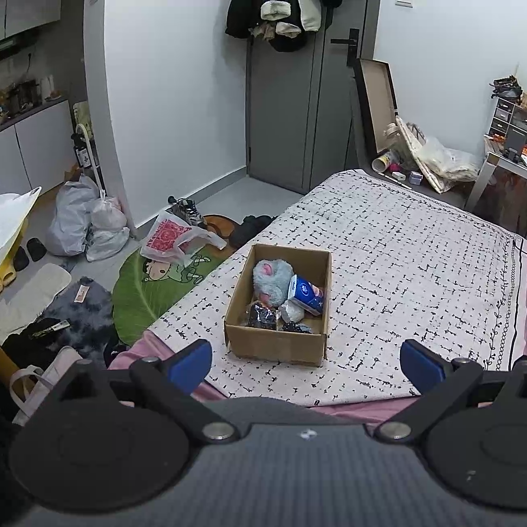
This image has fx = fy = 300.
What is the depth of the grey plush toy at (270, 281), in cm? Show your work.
Real size ≈ 6.8 cm
Endpoints: (253, 277), (288, 286)
Apparent size = √((288 − 253)² + (286 − 277)²) = 36 px
Distance from the camera = focal length × real size ÷ apparent size = 300 × 6.8 ÷ 36 = 56.7 cm
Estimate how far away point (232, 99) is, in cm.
156.9
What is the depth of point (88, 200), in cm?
121.3
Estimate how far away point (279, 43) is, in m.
1.227
